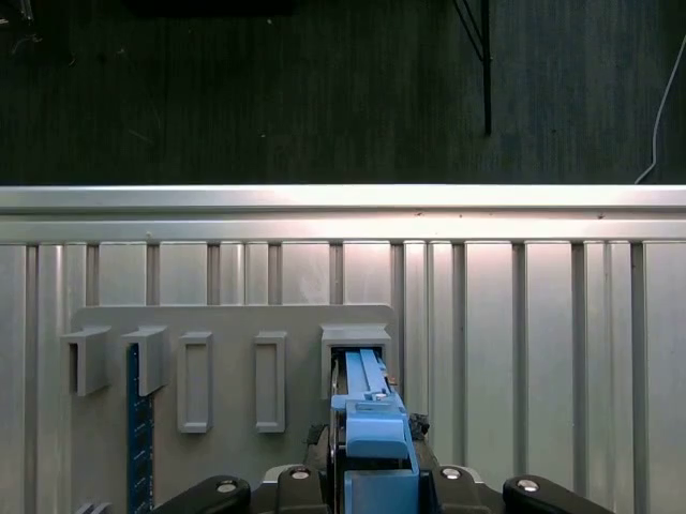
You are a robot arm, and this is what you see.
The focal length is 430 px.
### What's the 3D distance the disk @ (364,375) to the blue memory stick @ (134,429) in cm?
15

### What's the 3D distance point (35,486) to point (25,137) in cm?
112

### What's the 3D distance point (600,331) to point (323,205) in cm?
20

### What's the 3D distance point (23,144) to point (323,260) in cm?
118

### How far back from the lens is the blue memory stick @ (134,429) in cm?
24

### Which is closer to where the photo was taken from, point (93,377) or the disk @ (364,375)?
disk @ (364,375)

### Which one is deeper in the image, point (25,137) or point (35,486)?
point (25,137)

